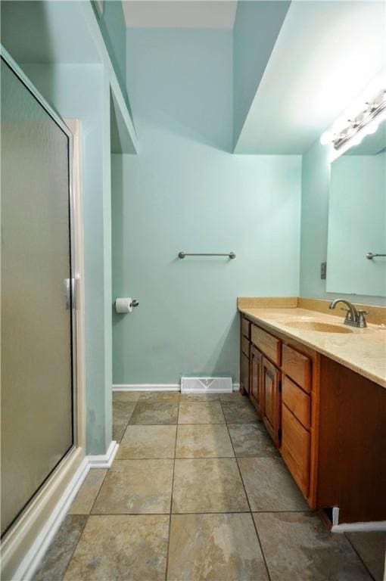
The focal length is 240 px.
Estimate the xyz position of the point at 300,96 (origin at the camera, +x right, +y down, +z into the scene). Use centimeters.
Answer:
(62, -112, 139)

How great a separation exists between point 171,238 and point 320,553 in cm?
195

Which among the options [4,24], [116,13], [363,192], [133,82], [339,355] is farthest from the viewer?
[133,82]

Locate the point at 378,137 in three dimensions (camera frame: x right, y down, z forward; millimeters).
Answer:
(973, -806, 1275)

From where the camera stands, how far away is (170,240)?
2088 millimetres

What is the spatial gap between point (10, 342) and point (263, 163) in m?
2.17

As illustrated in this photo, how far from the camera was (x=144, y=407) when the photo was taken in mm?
1855

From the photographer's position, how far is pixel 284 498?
106cm

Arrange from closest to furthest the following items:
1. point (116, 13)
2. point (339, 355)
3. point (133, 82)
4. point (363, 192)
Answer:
point (339, 355) → point (363, 192) → point (116, 13) → point (133, 82)

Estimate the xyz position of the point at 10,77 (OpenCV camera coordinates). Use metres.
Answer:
(-0.60, -0.70, 0.80)

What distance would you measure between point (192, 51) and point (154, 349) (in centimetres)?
253

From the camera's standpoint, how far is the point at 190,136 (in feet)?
6.75

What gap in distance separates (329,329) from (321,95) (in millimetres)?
1338

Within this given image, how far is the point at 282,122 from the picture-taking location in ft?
5.35

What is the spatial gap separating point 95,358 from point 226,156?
1883 millimetres

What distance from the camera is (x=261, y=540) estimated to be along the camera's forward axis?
34.8 inches

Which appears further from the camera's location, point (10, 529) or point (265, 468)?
point (265, 468)

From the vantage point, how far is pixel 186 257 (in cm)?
210

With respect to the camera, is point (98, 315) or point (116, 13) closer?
point (98, 315)

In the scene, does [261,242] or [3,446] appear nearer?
[3,446]

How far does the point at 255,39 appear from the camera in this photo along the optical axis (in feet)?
4.61

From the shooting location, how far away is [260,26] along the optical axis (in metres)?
1.30

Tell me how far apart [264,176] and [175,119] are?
89 cm
